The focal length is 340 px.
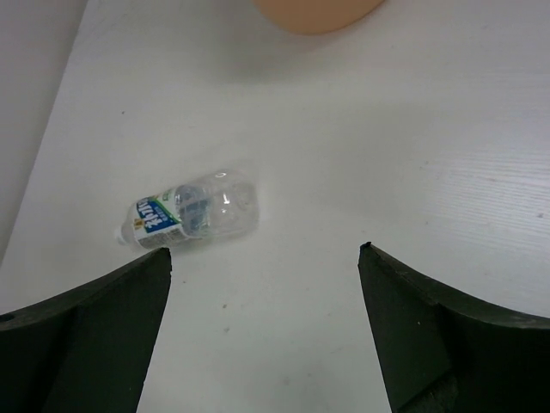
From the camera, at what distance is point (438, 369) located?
7.6 centimetres

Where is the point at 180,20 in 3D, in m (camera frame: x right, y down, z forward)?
(-0.154, -0.303, 0.540)

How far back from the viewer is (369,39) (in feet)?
1.24

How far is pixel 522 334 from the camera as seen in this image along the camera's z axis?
49 mm

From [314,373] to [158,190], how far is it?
320 millimetres

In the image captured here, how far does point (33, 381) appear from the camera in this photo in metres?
0.07

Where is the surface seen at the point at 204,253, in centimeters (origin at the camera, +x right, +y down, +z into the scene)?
(-9.0, 5.6, 42.6)

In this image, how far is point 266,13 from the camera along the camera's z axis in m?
0.41

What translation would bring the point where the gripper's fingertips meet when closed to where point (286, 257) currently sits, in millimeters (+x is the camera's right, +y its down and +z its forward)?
(16, 34, 224)

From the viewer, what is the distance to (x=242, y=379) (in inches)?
14.53

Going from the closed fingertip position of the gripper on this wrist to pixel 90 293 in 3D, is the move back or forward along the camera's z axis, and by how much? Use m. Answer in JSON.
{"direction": "back", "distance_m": 0.056}

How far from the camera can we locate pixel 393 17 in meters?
0.37

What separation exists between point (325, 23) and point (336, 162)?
16.2 cm

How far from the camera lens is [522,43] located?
1.003 ft

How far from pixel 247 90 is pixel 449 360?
1.395 feet

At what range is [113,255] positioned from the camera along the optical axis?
0.51m

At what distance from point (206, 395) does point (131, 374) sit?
0.32 metres

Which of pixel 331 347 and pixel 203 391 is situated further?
pixel 203 391

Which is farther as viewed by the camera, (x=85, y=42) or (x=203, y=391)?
(x=85, y=42)

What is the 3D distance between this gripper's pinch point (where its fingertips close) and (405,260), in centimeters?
21.1

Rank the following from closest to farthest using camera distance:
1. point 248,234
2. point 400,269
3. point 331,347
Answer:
1. point 400,269
2. point 331,347
3. point 248,234

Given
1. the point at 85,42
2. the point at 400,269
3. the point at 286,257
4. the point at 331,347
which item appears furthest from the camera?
the point at 85,42

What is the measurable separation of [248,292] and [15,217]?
56.9 centimetres

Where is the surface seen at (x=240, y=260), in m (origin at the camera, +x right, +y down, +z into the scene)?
(-0.043, 0.060, 0.400)

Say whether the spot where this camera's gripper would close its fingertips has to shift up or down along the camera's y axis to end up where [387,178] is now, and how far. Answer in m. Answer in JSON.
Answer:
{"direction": "up", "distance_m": 0.050}

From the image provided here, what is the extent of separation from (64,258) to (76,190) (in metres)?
0.12

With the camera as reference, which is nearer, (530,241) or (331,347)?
(530,241)
